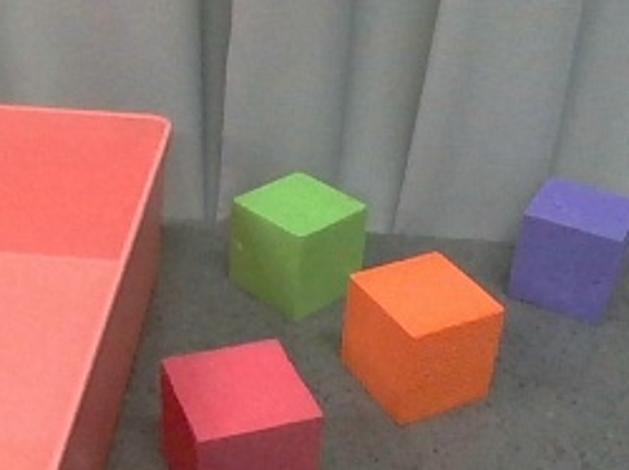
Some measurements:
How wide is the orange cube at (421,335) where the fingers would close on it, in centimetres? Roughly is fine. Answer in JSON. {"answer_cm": 9}
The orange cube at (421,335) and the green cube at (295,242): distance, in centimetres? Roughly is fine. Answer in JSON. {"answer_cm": 11}
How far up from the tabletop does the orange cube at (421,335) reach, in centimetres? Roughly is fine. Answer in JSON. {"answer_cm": 6}
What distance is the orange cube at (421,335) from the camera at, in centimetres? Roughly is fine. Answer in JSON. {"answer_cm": 50}
